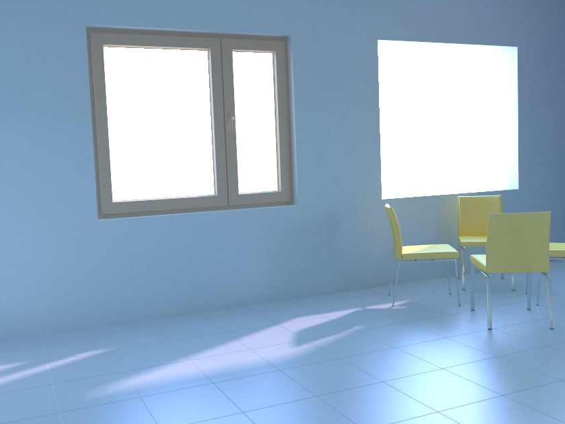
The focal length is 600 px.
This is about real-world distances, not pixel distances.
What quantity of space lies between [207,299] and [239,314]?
0.27 meters

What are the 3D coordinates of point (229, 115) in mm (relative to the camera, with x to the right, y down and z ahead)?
(-386, -698, 4318)

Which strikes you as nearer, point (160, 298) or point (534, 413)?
point (534, 413)

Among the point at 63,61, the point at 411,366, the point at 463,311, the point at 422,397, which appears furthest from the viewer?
the point at 463,311

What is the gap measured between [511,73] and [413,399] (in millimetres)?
3825

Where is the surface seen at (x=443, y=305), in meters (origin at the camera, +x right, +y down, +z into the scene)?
(1.12, 0.65, 4.22)

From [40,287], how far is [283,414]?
205cm

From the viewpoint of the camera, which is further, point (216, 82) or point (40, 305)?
point (216, 82)

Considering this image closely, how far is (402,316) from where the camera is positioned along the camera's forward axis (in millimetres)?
3974

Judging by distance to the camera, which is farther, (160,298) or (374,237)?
(374,237)

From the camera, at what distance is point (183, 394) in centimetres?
275

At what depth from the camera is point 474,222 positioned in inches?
197

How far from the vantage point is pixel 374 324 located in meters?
3.82

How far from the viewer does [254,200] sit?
14.6ft

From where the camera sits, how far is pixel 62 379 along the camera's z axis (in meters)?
3.00

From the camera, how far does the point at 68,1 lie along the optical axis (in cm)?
376

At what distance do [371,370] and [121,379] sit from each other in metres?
1.24

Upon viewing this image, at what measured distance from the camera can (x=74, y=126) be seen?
150 inches

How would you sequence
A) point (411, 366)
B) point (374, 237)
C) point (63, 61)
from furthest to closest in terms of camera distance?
point (374, 237), point (63, 61), point (411, 366)

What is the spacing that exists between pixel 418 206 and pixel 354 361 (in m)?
2.20

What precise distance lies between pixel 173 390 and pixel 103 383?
388 millimetres

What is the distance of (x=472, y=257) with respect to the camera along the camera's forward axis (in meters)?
3.97

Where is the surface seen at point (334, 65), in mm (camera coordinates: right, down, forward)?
(398, -1124, 4606)
